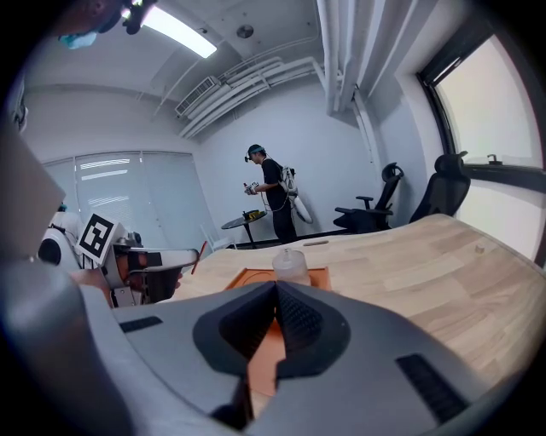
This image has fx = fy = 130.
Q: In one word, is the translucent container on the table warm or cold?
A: Unknown
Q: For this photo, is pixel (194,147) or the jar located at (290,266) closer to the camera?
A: The jar located at (290,266) is nearer the lens.
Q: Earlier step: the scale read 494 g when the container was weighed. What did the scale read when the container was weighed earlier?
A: The scale read 494 g.
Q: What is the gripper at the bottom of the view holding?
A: Nothing that can be seen
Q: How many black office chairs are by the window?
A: Two chairs
